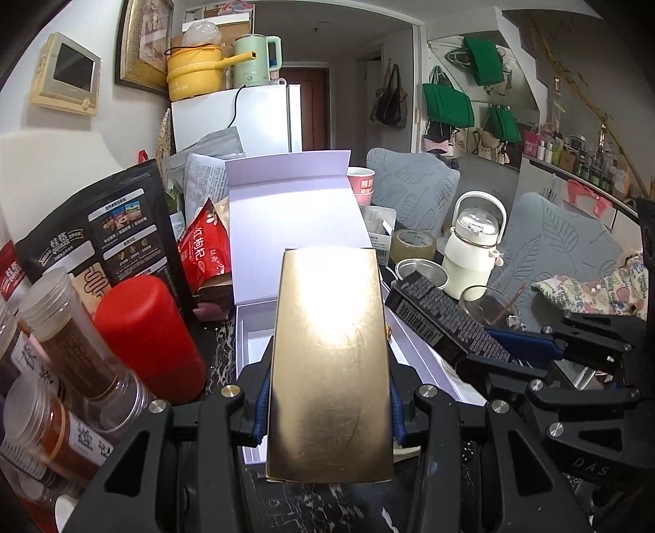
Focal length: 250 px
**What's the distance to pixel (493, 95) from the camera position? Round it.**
1.50 metres.

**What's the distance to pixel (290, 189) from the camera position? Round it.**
0.42 metres.

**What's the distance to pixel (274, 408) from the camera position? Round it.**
0.08 metres.

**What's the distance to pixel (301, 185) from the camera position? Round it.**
0.43 metres.

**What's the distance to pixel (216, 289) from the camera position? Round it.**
0.36 metres.

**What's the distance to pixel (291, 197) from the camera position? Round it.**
0.42 metres.

